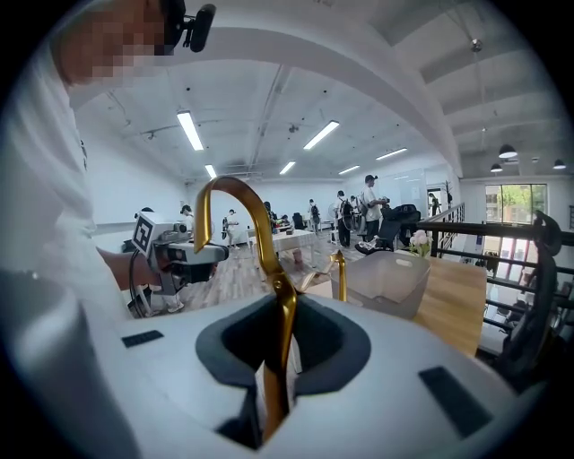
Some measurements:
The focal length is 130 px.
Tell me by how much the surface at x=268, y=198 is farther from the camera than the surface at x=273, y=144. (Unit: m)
1.73 metres.
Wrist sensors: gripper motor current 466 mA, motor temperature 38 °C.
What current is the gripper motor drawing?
The gripper motor is drawing 466 mA.
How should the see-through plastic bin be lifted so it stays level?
Grip opposite sides evenly
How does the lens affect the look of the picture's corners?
The wide fisheye view leaves the corners dark.
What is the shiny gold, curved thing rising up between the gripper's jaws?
It is a metal piece shaped like a hook.
